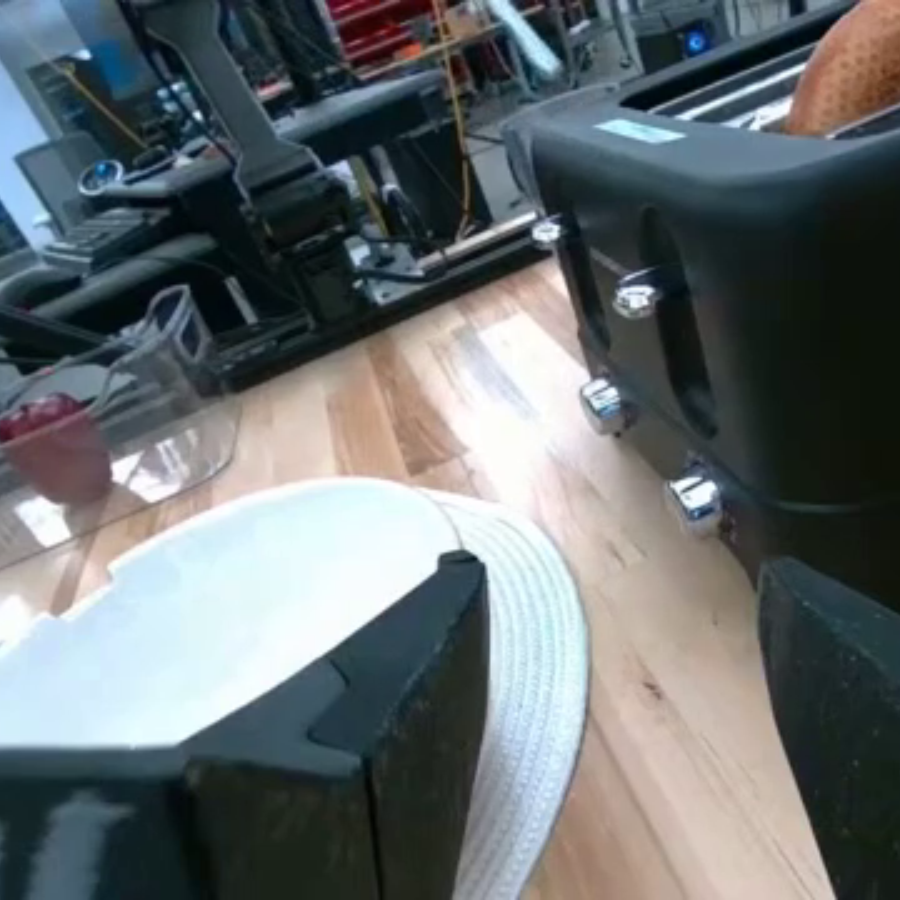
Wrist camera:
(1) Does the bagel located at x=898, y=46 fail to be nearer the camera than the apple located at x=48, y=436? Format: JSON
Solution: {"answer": "no"}
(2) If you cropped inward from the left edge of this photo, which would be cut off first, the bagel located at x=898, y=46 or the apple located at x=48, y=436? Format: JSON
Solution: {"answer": "the apple"}
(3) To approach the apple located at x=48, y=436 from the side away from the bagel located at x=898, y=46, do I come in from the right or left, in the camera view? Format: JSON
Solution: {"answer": "left"}
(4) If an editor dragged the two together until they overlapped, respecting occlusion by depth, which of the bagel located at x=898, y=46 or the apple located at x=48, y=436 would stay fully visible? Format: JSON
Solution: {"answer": "the bagel"}
